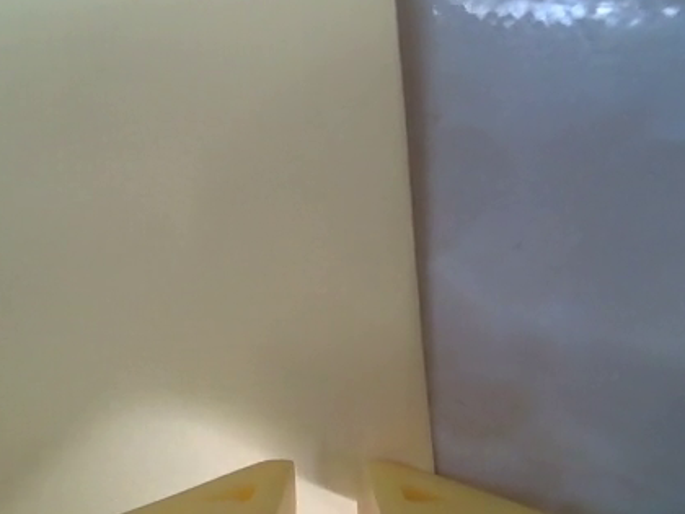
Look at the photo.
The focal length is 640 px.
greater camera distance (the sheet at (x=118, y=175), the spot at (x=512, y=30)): The sheet at (x=118, y=175)
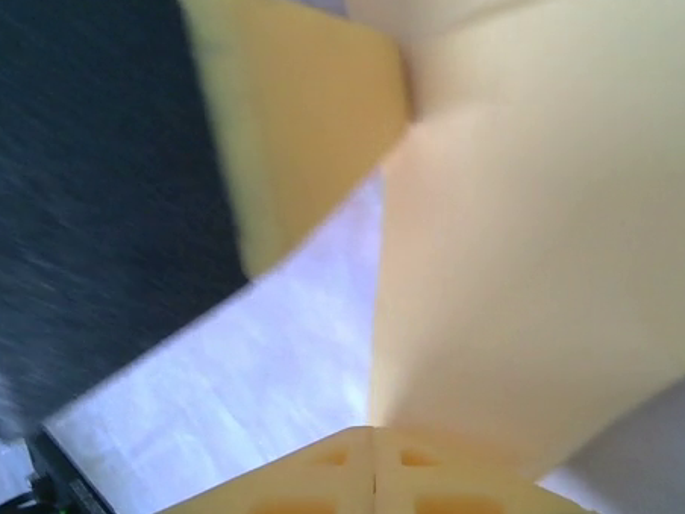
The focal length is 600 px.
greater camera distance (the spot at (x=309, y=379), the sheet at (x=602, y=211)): The spot at (x=309, y=379)
